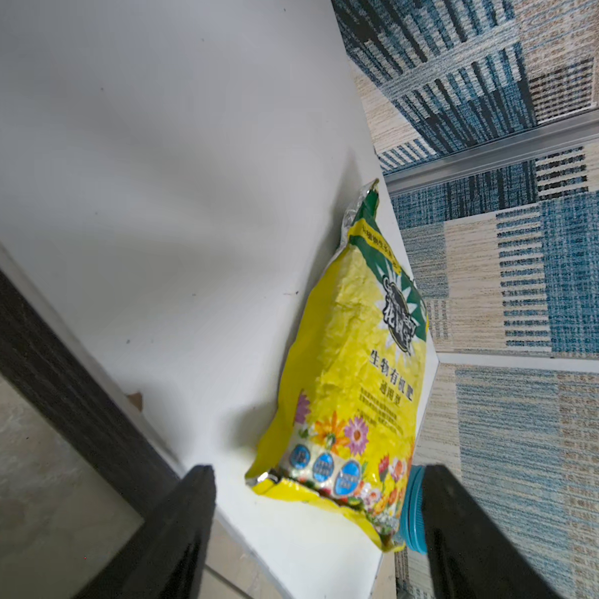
In gripper-forward terms, how far away is the yellow fertilizer bag @ (336,446) from the tips? Roughly is fine.
around 3 cm

Can you confirm the jaws are lined up with the yellow fertilizer bag @ (336,446) to within 3 cm?
yes

